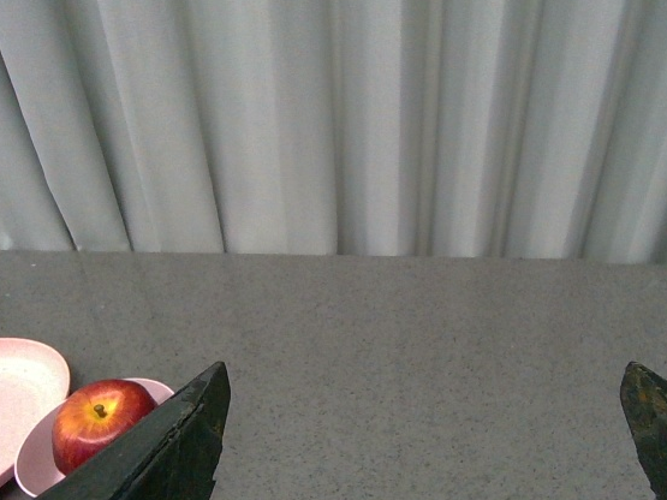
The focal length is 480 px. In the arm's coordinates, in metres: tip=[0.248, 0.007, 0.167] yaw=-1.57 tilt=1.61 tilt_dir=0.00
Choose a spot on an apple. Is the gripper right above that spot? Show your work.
Apple: pixel (102, 410)
Spot straight below the gripper: below the picture
Offset right in the picture ≈ -0.215 m
Offset up in the picture ≈ 0.183 m
Picture right, in the arm's axes = (cos(yaw), sin(yaw)) = (cos(-1.57), sin(-1.57)) = (0.001, -1.000)
Picture up, in the arm's axes = (-sin(yaw), cos(yaw)) = (1.000, 0.001)
Move = offset right × picture right + offset up × picture up = -0.215 × (0.001, -1.000) + 0.183 × (1.000, 0.001) = (0.183, 0.215) m
Target = tip + move = (0.248, 0.007) + (0.183, 0.215) = (0.431, 0.222) m
Length of the move = √(0.183² + 0.215²) = 0.282 m
Lined up (within 0.02 m)? 0.282 ≥ 0.02, so no
